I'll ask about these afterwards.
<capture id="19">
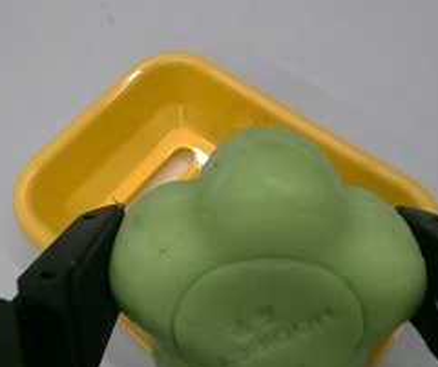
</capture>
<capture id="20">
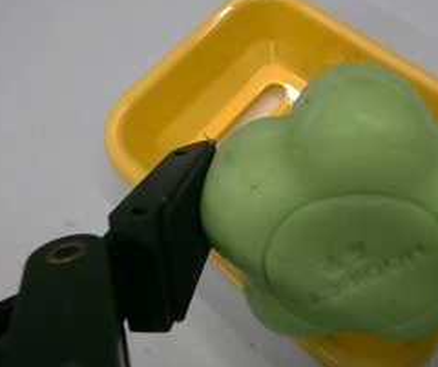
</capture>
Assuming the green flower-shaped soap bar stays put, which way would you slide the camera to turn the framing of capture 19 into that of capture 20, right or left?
left

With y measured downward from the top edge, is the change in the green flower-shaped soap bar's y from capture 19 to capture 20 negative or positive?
negative

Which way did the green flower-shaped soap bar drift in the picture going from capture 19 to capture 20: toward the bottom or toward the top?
toward the top

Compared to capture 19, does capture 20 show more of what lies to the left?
yes

